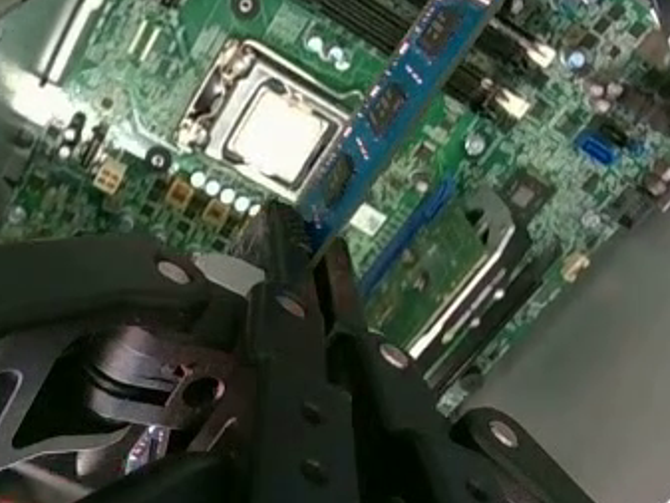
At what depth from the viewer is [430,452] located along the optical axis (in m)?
0.102

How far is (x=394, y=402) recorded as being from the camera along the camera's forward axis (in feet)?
0.384

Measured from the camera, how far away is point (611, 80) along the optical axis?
1.112 feet

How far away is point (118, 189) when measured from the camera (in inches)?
13.67

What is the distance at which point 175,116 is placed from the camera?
13.24 inches

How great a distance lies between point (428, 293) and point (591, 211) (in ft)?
0.330

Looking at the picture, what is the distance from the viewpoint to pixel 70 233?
35.5 centimetres

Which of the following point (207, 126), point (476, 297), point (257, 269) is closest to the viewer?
point (257, 269)

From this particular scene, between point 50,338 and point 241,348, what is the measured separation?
0.030 m

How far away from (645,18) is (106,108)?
0.222 metres

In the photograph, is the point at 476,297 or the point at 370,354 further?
the point at 476,297

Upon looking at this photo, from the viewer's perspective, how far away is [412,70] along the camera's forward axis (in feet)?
0.527

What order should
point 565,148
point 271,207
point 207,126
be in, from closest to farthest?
1. point 271,207
2. point 207,126
3. point 565,148

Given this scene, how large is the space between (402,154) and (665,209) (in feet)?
0.373

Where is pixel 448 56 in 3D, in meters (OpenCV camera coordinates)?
(0.021, -0.036, 0.153)

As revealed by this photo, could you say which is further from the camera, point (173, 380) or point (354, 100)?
point (354, 100)

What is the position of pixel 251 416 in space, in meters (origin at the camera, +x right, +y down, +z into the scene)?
(-0.010, 0.020, 0.092)

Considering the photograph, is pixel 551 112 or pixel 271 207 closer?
pixel 271 207

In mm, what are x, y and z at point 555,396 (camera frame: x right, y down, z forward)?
(98, 65, 361)

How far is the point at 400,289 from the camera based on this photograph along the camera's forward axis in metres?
0.340

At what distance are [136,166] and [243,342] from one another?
24.6cm

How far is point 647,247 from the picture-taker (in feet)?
1.177

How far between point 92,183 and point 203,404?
0.252 meters
